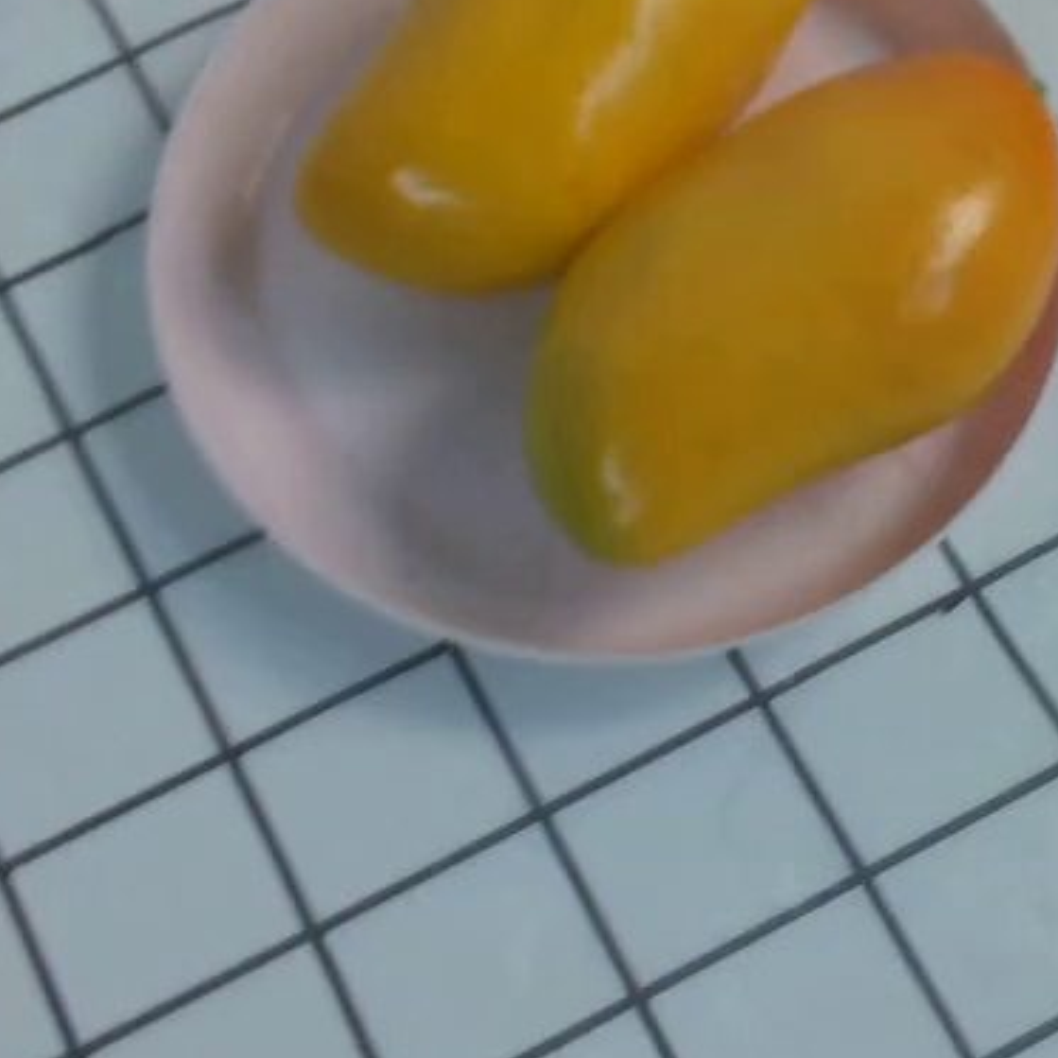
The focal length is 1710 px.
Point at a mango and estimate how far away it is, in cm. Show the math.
Pixel: (815, 296)
Opposite edges: (714, 144), (869, 454)
Size in pixels = sqrt((869 - 714)^2 + (454 - 144)^2) = 347 px
Real size ≈ 6.5 cm
Depth = focal length * real size / size in pixels = 1710 * 6.5 / 347 = 32.0 cm
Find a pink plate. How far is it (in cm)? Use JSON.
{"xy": [347, 401], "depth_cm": 35.7}
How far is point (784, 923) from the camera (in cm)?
32.1
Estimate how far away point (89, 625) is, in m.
0.349
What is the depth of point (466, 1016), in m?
0.320
